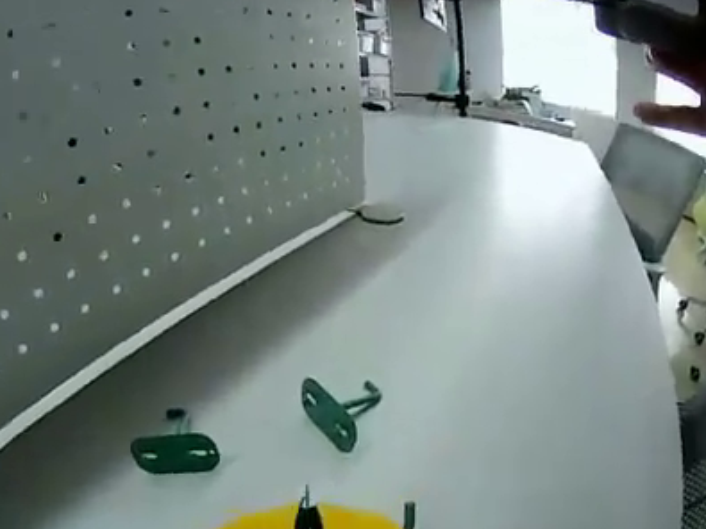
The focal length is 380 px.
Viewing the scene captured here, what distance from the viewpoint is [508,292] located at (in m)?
0.305

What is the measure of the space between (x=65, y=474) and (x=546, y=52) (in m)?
5.766

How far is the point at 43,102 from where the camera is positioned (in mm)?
144

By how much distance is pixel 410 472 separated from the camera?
15.9cm

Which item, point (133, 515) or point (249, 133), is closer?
point (133, 515)

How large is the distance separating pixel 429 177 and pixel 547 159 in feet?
1.621

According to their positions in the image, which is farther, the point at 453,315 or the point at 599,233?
the point at 599,233

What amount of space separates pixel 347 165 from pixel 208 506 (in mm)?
367

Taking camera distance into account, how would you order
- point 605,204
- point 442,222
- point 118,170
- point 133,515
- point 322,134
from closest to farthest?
point 133,515 → point 118,170 → point 322,134 → point 442,222 → point 605,204

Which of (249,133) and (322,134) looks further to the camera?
(322,134)

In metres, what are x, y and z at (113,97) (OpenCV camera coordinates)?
(-0.139, -0.110, 0.182)

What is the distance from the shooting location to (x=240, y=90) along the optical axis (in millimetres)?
267

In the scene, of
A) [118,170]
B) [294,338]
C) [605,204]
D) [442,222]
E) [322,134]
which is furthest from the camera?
[605,204]

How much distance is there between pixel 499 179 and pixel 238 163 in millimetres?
504

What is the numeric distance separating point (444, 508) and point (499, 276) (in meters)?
0.231

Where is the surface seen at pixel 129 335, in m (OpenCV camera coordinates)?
(-0.157, 0.046, 0.230)

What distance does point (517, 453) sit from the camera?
0.166 metres

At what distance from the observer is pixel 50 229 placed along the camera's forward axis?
0.549ft

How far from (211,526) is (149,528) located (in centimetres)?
3.1

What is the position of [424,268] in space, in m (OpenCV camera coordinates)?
(0.064, 0.003, 0.337)

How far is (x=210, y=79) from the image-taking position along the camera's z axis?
9.46 inches

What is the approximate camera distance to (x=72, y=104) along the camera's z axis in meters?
0.160

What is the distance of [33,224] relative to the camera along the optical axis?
157mm
